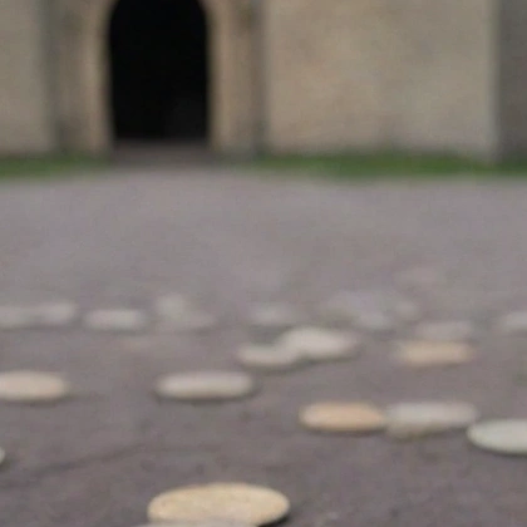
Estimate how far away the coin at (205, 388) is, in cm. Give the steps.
Edges: (155, 387), (255, 384)
Actual span ≈ 2.4 cm
Span in the image = √((255 − 155)² + (387 − 384)²) = 100 px
Focal length ≈ 1090 px
Distance = focal length × actual span ÷ span in the image = 1090 × 2.4 ÷ 100 = 26.2 cm
